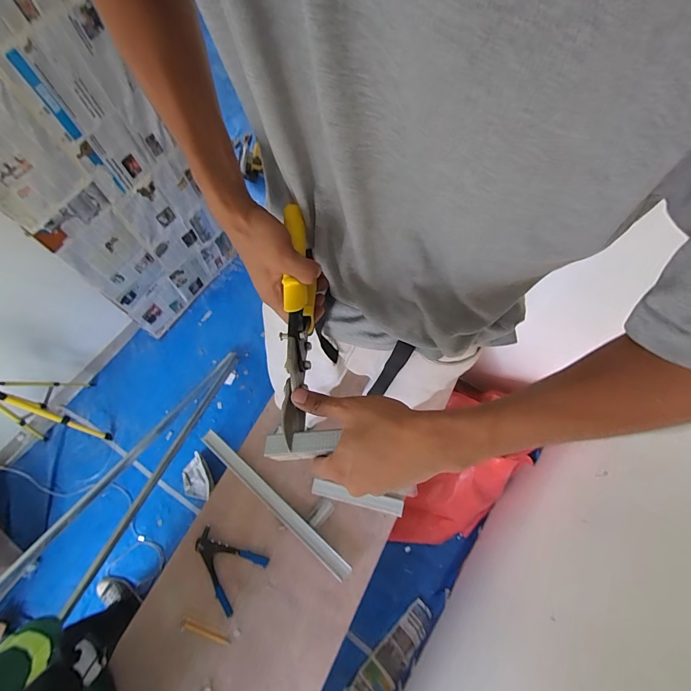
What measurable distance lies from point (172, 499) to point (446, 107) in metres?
2.188

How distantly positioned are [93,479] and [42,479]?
261 millimetres

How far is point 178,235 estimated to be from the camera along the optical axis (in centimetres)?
204.8

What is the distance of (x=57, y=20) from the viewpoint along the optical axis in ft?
3.868

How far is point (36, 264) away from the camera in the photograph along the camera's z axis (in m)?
1.491

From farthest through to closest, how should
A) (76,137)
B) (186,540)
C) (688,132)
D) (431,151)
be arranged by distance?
(76,137) → (186,540) → (431,151) → (688,132)

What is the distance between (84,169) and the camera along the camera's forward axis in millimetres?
1455

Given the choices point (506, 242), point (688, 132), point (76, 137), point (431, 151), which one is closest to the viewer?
point (688, 132)

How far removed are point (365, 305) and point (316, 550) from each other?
1053mm

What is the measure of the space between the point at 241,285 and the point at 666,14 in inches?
101.28

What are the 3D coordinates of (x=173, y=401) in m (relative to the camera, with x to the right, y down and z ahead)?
(-1.041, 0.337, 2.203)

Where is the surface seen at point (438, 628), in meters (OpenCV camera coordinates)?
(0.393, 1.191, 1.536)

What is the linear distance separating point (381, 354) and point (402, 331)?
9.1 cm

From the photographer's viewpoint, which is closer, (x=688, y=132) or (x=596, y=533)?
(x=688, y=132)

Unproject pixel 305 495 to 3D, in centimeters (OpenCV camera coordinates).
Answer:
(-13.8, 51.7, 125.7)

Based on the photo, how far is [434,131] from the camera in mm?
225

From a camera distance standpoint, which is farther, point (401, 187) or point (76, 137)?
point (76, 137)

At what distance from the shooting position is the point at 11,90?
1.161 meters

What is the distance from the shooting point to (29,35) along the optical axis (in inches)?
44.87

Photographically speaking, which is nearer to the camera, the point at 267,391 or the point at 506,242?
the point at 506,242

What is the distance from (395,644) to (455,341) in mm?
1841

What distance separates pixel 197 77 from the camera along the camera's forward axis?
1.099 feet

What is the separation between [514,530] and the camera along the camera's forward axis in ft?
4.721
